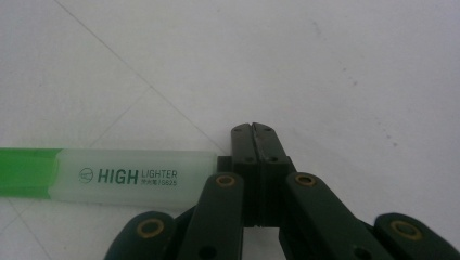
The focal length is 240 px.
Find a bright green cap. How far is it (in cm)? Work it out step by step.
Pixel: (27, 165)
Edges: (30, 148), (30, 196)
Size in the image = 196 - 148 = 48 px
True size ≈ 2.4 cm
Depth = focal length · true size / size in the image = 240 · 2.4 / 48 = 12.0 cm
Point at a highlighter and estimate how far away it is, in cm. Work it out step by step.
Pixel: (127, 177)
Edges: (107, 203), (108, 149)
Size in the image = √((108 - 107)² + (203 - 149)²) = 54 px
True size ≈ 2.5 cm
Depth = focal length · true size / size in the image = 240 · 2.5 / 54 = 11.1 cm
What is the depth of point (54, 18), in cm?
14.9
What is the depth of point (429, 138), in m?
0.114
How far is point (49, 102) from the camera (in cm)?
13.4
